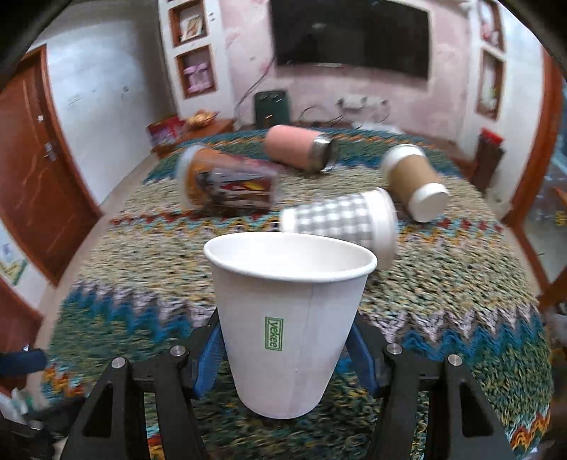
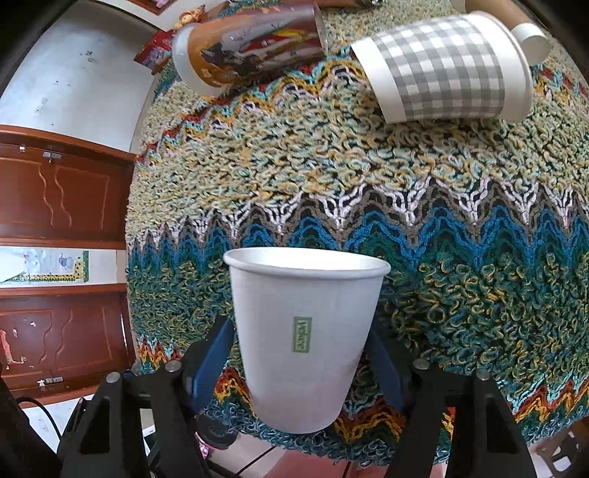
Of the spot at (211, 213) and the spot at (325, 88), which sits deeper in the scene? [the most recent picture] spot at (211, 213)
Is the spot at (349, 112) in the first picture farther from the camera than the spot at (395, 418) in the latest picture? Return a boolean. True
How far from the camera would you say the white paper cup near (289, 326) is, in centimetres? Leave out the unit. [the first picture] 6.8
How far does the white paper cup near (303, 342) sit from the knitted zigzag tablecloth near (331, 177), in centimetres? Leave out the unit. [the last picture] 10.2
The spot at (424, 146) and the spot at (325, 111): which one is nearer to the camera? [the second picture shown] spot at (424, 146)
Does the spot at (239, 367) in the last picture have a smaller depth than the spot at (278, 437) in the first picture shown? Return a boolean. False
